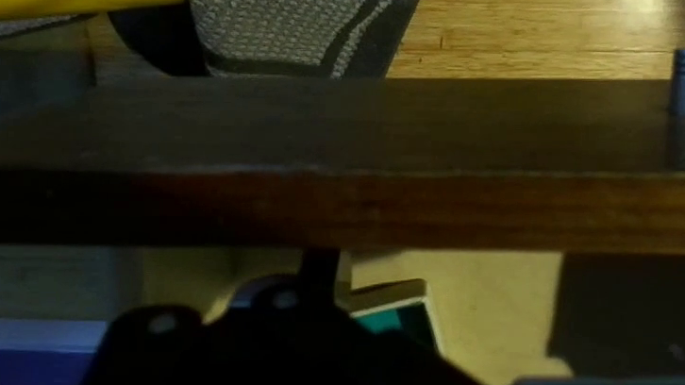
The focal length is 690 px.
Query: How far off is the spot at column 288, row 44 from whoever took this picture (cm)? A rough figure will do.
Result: It's about 116 cm away.
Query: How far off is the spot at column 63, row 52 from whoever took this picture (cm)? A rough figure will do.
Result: It's about 126 cm away.
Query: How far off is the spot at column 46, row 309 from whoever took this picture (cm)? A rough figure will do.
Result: It's about 149 cm away.
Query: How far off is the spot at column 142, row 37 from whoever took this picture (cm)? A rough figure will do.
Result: It's about 122 cm away.
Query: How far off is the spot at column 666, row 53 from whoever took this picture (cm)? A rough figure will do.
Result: It's about 115 cm away.
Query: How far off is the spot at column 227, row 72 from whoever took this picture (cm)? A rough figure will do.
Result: It's about 117 cm away.
